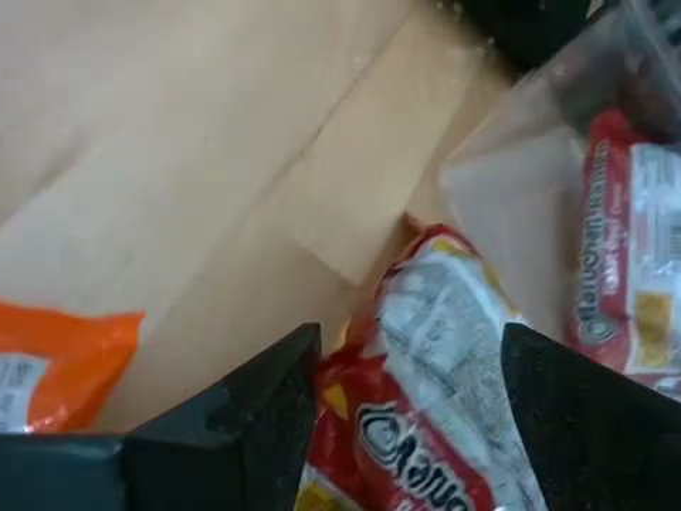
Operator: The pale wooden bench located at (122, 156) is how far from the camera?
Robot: 14.2 centimeters
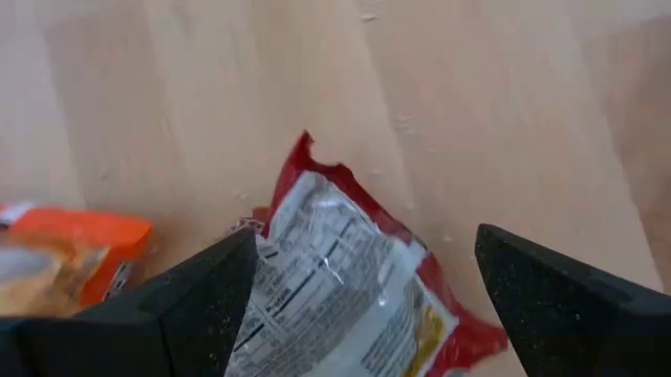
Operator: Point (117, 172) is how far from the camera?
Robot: 15.2 centimeters
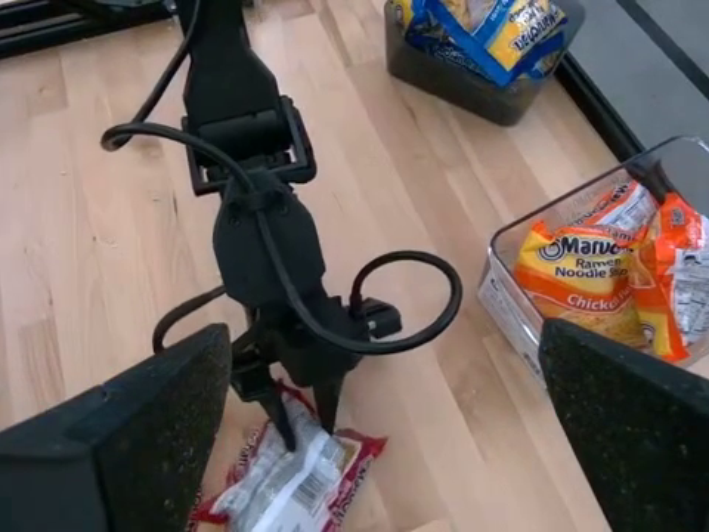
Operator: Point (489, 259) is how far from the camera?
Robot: 39.2 centimeters
